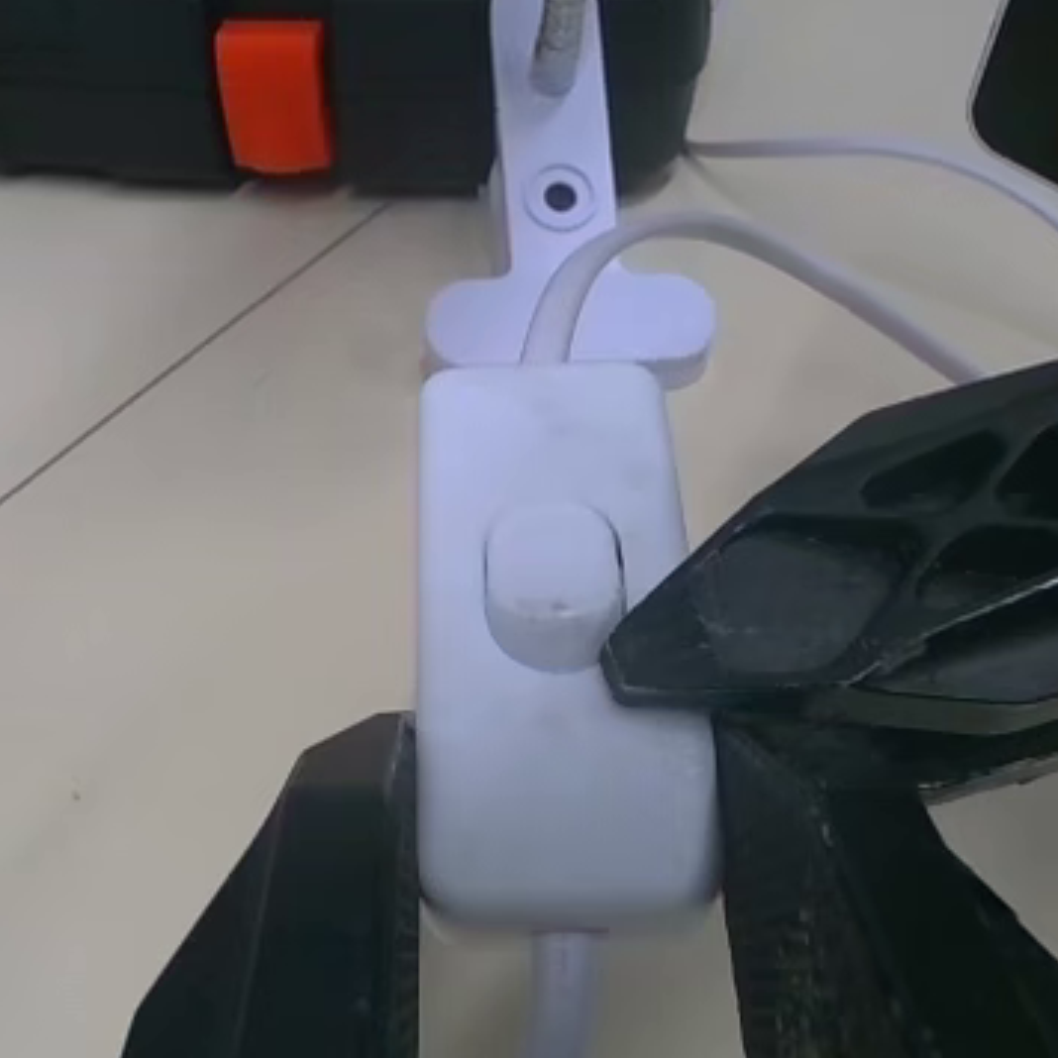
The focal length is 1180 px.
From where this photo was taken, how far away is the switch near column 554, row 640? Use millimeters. About 89 millimeters.
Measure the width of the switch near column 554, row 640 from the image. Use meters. Something like 0.011 meters.
